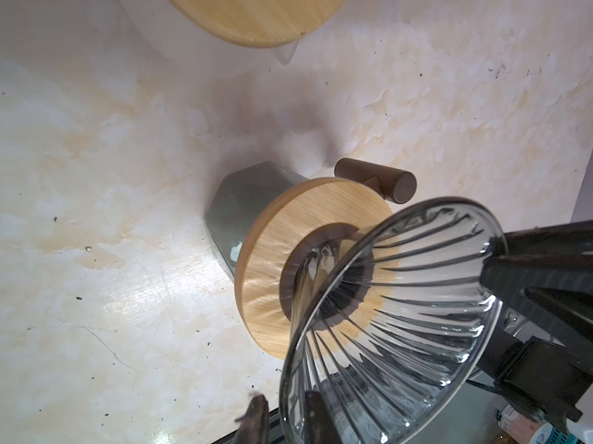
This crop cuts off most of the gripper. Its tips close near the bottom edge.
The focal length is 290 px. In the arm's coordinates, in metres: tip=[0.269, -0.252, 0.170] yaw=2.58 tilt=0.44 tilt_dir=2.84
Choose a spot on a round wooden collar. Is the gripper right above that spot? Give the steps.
Round wooden collar: at (324, 201)
Spot straight below the gripper: (281, 416)
Error right in the picture ≈ 0.045 m
Error up in the picture ≈ 0.053 m
Picture right, in the arm's axes = (cos(yaw), sin(yaw)) = (cos(2.58), sin(2.58)) = (-0.846, 0.533)
Picture up, in the arm's axes = (-sin(yaw), cos(yaw)) = (-0.533, -0.846)
Move = error right × picture right + error up × picture up = 0.045 × (-0.846, 0.533) + 0.053 × (-0.533, -0.846) = (-0.066, -0.021) m
Target = tip + move = (0.269, -0.252) + (-0.066, -0.021) = (0.203, -0.273) m
Length of the move = √((-0.066)² + (-0.021)²) = 0.069 m
Lined up (within 0.02 m)? 0.069 ≥ 0.02, so no
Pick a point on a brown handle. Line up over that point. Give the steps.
Brown handle: at (391, 181)
Spot straight below the gripper: (281, 416)
Error right in the picture ≈ 0.107 m
Error up in the picture ≈ 0.055 m
Picture right, in the arm's axes = (cos(yaw), sin(yaw)) = (cos(2.58), sin(2.58)) = (-0.846, 0.533)
Picture up, in the arm's axes = (-sin(yaw), cos(yaw)) = (-0.533, -0.846)
Move = error right × picture right + error up × picture up = 0.107 × (-0.846, 0.533) + 0.055 × (-0.533, -0.846) = (-0.120, 0.011) m
Target = tip + move = (0.269, -0.252) + (-0.120, 0.011) = (0.149, -0.241) m
Length of the move = √((-0.120)² + 0.011²) = 0.121 m
Lined up before the move (within 0.02 m)? 0.121 ≥ 0.02, so no
